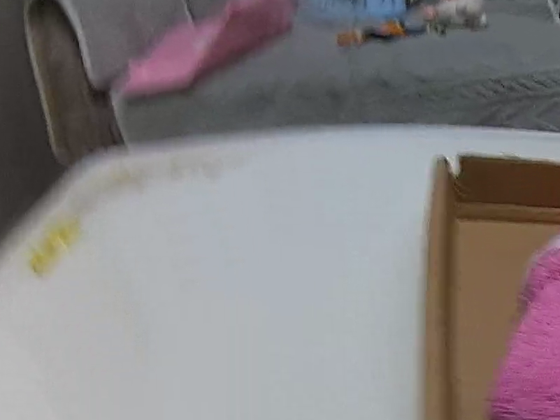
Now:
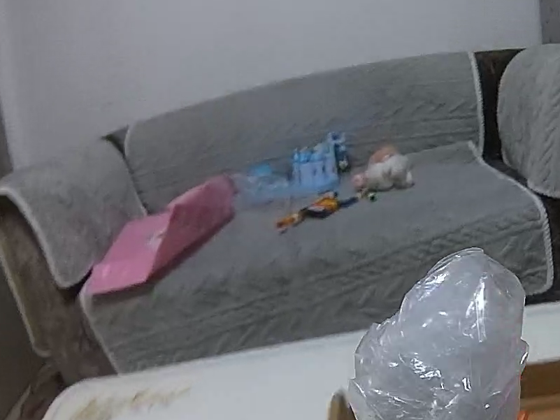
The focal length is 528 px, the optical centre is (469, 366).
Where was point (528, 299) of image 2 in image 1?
out of view
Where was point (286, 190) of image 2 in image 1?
[349, 12]
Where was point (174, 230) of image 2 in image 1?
[225, 34]
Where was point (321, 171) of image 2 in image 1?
[389, 0]
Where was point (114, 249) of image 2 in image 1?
[155, 50]
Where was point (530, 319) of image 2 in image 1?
out of view
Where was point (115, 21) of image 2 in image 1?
out of view
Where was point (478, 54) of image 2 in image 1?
out of view
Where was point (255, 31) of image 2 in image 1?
out of view
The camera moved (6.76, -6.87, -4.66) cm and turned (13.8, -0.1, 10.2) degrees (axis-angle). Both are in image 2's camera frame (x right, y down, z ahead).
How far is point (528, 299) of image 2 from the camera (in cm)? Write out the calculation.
Match in image 1: out of view, so can't triangulate
Depth: about 126.6 cm
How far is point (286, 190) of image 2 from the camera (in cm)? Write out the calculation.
Match in image 1: (349, 12)
Lens distortion: too large to triangulate
Depth: about 134.4 cm
